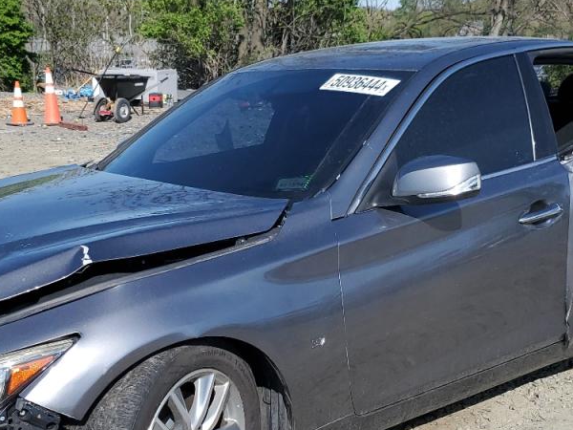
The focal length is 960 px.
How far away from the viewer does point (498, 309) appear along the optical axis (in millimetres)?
4107

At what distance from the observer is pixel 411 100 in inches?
157

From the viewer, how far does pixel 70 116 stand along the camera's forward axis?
18.7 meters

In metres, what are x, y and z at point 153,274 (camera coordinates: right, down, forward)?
(-0.44, 0.20, 3.13)

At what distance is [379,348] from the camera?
364 cm

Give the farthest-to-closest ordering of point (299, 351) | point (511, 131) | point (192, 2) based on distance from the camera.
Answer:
1. point (192, 2)
2. point (511, 131)
3. point (299, 351)

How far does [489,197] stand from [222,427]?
1.54 metres

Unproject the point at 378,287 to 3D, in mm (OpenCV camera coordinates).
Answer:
(345, 273, 3619)

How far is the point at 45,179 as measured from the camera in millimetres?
4454

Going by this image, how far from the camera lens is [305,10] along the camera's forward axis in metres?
23.9

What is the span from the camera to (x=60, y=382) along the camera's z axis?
9.22ft

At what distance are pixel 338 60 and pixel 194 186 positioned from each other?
105 centimetres

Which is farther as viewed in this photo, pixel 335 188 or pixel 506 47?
pixel 506 47

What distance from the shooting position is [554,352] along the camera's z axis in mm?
4486

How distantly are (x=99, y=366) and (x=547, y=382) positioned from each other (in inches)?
115

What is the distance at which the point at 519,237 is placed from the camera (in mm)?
4176

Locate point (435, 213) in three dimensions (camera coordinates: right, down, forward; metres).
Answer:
(0.58, 0.00, 3.82)

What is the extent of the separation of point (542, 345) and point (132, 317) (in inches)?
85.9

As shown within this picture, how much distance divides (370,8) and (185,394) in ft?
73.8

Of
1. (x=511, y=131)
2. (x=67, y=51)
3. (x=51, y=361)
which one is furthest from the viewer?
(x=67, y=51)

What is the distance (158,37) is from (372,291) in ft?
71.6

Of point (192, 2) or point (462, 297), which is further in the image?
point (192, 2)

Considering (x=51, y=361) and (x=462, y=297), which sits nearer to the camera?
(x=51, y=361)
